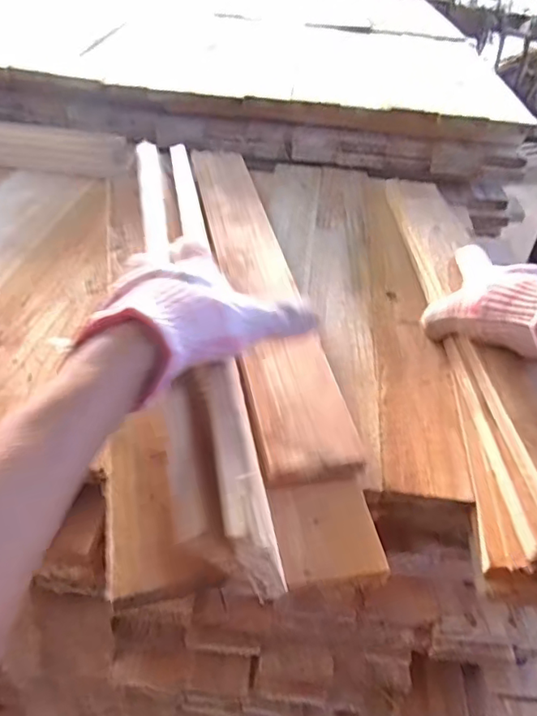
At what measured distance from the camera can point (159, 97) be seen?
0.71 m

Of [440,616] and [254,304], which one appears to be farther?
[440,616]

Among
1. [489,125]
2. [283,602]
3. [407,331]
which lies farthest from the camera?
[489,125]

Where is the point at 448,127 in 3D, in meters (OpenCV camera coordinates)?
(0.224, -0.288, 0.696)

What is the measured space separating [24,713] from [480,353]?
67.2 centimetres

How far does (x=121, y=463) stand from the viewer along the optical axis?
13.60 inches

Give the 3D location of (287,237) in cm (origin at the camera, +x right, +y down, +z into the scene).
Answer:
(2.0, -12.8, 59.4)

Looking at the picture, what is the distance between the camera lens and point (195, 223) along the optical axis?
1.566 ft

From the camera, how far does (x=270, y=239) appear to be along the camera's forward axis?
539mm

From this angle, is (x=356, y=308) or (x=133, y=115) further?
(x=133, y=115)

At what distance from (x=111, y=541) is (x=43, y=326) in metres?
0.22

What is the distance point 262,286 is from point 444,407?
180 millimetres

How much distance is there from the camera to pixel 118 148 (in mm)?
679

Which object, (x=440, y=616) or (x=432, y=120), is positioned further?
(x=432, y=120)

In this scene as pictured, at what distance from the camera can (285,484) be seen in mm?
337

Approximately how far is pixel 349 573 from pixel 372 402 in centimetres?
15.0

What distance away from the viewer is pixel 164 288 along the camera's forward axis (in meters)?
0.31

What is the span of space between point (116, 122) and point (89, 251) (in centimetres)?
29.3

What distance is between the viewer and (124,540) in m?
0.31

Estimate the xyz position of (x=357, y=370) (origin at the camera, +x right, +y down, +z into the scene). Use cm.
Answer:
(7.2, 1.0, 45.3)

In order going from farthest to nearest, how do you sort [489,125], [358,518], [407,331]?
[489,125]
[407,331]
[358,518]

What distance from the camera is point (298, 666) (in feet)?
1.52

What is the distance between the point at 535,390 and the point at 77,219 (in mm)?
465
